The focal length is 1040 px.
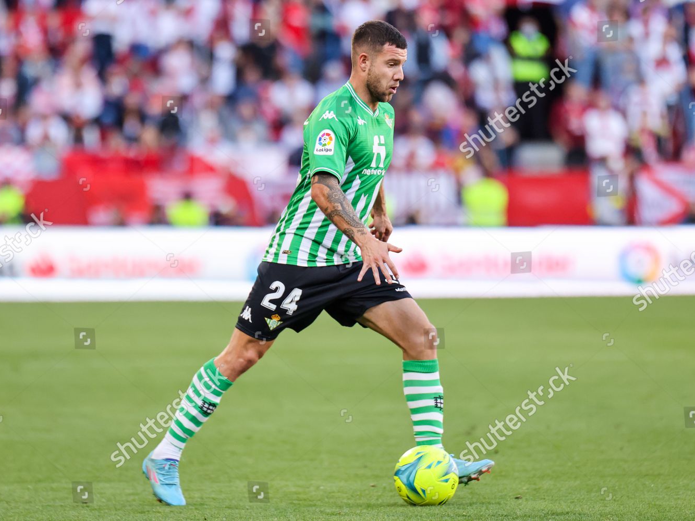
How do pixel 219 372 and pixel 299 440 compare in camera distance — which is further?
pixel 299 440

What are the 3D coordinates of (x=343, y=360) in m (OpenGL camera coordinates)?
(-0.04, -1.00, -10.29)

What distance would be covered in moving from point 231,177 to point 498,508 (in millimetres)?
12012

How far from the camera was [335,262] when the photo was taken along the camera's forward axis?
5.36 meters

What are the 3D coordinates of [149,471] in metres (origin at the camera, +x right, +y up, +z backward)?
(-1.02, -1.09, -5.37)

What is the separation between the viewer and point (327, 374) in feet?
31.0

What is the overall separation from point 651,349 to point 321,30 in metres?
11.1

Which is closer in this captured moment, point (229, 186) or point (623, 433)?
point (623, 433)

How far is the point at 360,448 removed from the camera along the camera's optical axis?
6777 mm

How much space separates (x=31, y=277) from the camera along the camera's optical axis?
1498 centimetres

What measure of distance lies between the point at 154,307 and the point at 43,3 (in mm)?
8656

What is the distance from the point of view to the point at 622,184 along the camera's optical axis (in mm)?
16727

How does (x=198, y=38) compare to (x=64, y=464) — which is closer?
(x=64, y=464)

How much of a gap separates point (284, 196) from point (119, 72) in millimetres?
5038

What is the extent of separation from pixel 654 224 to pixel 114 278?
8.42 m

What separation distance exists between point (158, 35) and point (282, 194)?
17.4ft

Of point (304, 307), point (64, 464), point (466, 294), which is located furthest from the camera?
point (466, 294)

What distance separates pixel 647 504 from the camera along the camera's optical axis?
506 cm

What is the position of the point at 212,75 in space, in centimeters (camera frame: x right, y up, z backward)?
(-249, 341, -1914)

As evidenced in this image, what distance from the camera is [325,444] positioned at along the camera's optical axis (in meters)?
6.92

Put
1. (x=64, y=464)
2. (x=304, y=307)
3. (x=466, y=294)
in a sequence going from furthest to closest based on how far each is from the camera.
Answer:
1. (x=466, y=294)
2. (x=64, y=464)
3. (x=304, y=307)

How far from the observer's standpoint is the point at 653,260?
49.5 ft

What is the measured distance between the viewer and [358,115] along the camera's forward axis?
5.21 metres
